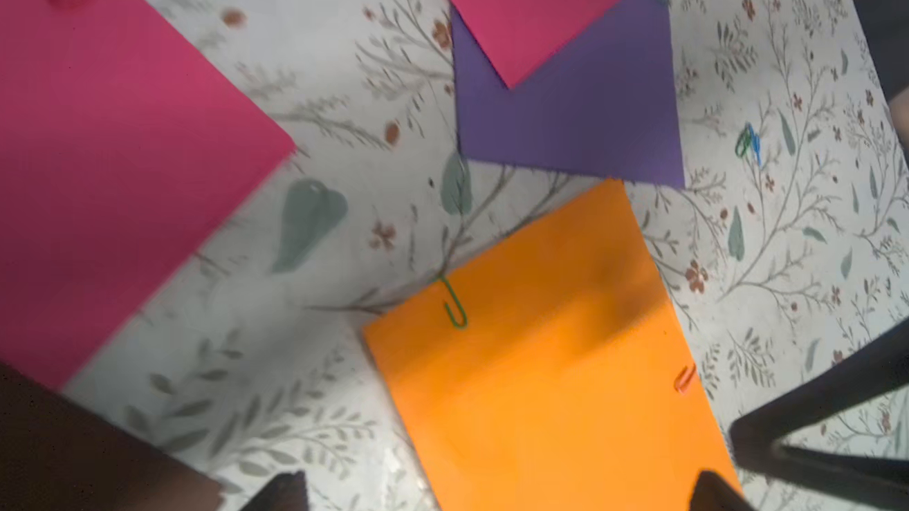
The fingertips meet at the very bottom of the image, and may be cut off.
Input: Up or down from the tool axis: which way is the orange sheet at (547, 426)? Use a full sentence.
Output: To aim directly at the orange sheet at (547, 426), the end effector must shift, in its own frame, down.
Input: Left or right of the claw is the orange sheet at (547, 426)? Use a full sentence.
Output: Relative to the end effector, the orange sheet at (547, 426) falls on the right.
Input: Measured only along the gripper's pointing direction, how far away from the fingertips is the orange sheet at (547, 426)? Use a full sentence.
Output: Depth-wise, along the approach, the orange sheet at (547, 426) lies in front of the fingers by 3.1 inches.
